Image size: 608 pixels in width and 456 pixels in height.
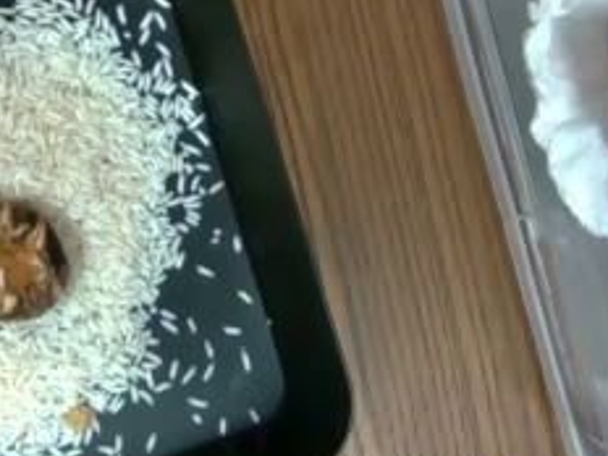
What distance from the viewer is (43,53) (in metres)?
0.272

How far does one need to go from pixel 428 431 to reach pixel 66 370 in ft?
0.435

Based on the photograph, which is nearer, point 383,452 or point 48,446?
point 48,446

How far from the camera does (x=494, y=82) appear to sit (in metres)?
0.319

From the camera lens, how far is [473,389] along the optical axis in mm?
321

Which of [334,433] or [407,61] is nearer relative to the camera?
[334,433]

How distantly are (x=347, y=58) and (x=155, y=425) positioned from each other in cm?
14.4

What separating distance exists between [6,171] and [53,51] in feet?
0.140

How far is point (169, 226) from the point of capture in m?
0.284

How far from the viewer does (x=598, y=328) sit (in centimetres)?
32.7

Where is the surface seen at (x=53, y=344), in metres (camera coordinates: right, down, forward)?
(-0.082, 0.038, 0.270)

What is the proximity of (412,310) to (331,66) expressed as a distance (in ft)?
0.301

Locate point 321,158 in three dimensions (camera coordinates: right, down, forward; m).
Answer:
(0.005, -0.024, 0.305)

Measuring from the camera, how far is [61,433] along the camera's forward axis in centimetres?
27.1

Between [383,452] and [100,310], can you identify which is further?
[383,452]

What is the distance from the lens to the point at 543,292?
32.5 cm

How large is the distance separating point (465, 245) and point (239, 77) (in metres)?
0.108

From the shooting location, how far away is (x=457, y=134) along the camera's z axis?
1.052 ft

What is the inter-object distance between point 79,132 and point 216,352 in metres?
0.087

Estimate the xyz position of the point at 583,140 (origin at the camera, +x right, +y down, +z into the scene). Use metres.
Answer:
(0.094, -0.030, 0.309)

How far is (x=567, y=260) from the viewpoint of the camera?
1.063 feet
